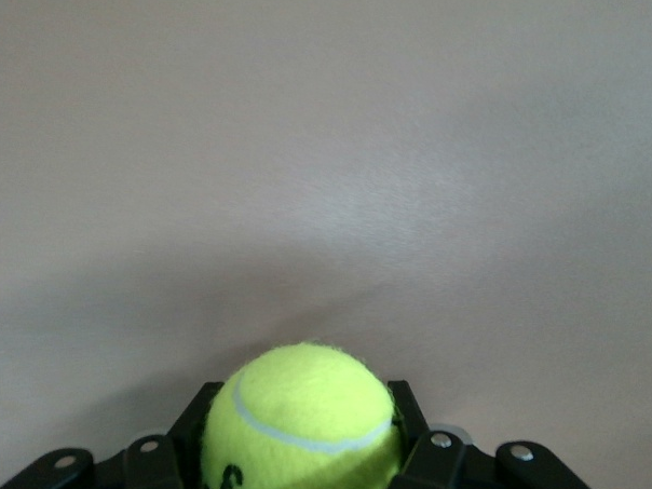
For this image, determine the depth of the ball.
=> 115 mm
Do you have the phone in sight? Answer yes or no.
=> no
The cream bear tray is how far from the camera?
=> The camera can't see the cream bear tray from here.
